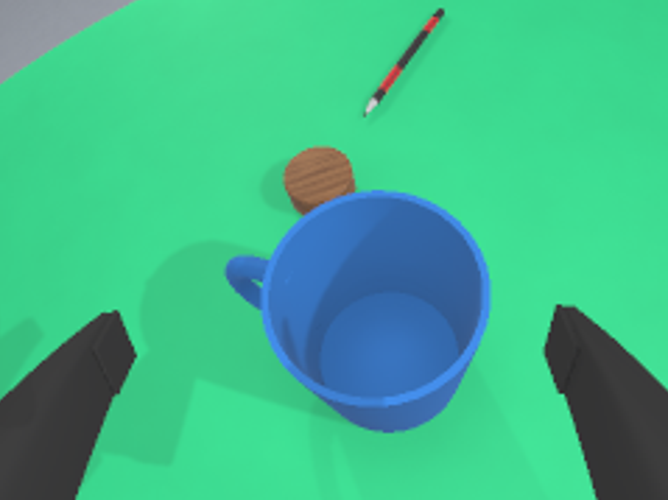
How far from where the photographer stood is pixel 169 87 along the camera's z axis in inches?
15.81

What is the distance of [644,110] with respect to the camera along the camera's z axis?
31.9cm

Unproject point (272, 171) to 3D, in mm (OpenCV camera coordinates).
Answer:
(-43, -55, 340)

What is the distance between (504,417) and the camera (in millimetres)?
244

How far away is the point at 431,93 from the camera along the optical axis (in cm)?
35.1

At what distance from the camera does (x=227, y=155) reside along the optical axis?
1.160 ft

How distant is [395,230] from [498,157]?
0.145 metres

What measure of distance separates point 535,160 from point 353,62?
0.165m

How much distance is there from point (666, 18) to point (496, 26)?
0.188 m

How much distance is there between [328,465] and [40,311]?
24.2 centimetres

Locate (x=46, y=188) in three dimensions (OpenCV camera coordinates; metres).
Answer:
(-0.253, -0.057, 0.377)

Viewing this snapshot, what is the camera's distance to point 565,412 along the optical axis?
0.239 meters

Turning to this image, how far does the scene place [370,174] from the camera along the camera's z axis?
0.326m

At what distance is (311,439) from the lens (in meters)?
0.256
